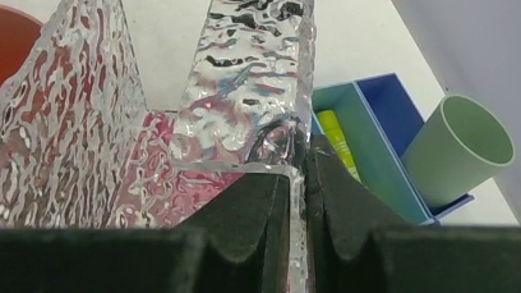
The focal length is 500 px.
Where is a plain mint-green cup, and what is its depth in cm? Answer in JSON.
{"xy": [461, 146], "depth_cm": 45.5}
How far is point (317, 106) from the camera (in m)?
0.549
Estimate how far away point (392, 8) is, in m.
0.805
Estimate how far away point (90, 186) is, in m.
0.168
